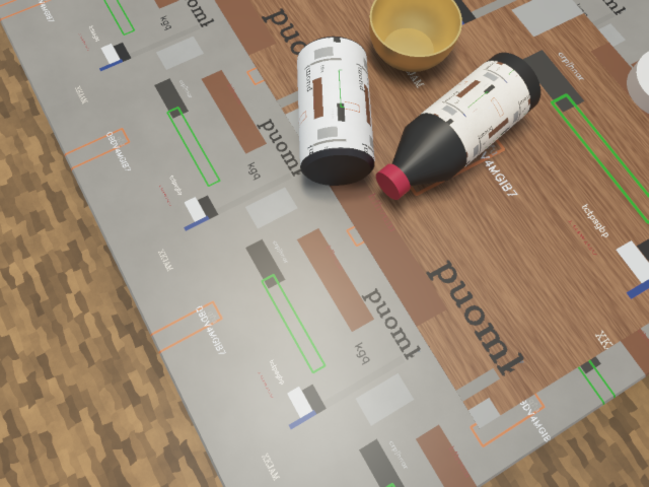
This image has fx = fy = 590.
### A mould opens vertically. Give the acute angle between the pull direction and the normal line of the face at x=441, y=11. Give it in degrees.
76

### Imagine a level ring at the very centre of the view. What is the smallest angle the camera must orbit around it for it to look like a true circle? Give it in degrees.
20

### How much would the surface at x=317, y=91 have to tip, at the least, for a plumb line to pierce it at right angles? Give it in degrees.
29

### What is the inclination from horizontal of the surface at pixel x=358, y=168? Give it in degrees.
90

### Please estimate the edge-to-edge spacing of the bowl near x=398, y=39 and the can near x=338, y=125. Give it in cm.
1.7

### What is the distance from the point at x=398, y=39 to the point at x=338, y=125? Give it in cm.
17.1

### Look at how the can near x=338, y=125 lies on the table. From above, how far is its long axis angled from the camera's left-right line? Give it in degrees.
88

